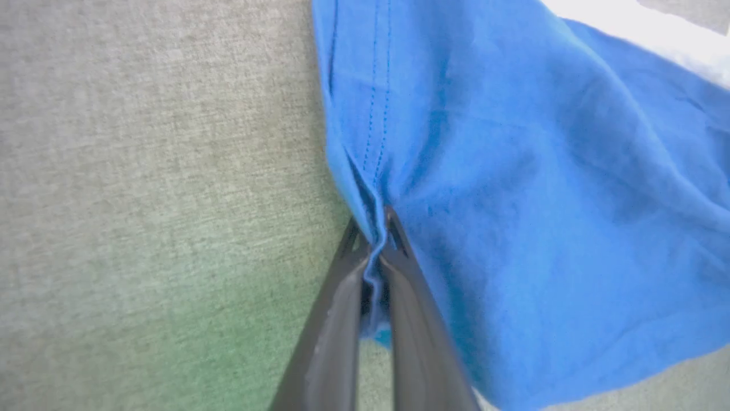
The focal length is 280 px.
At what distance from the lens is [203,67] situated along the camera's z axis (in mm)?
107

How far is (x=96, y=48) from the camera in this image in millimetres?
98

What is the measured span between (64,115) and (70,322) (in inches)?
2.87

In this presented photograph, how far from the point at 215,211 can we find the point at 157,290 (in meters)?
0.034

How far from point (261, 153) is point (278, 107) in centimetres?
1.9

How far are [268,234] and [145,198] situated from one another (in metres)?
0.045

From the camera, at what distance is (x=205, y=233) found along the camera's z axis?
105mm

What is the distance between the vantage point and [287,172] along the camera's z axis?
11.1 cm

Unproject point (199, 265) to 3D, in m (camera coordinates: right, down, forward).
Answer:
(-0.060, 0.026, 0.103)

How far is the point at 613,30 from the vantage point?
151 mm

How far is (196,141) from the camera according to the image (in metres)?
0.106

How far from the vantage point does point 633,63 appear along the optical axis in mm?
151

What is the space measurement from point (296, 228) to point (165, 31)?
90mm

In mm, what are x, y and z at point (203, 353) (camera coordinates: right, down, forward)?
(-58, 58, 101)

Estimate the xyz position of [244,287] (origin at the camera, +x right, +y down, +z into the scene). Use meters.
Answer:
(-0.043, 0.034, 0.105)

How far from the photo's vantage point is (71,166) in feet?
0.311

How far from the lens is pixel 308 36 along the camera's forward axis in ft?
0.376

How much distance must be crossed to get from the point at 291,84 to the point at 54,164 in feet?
0.288
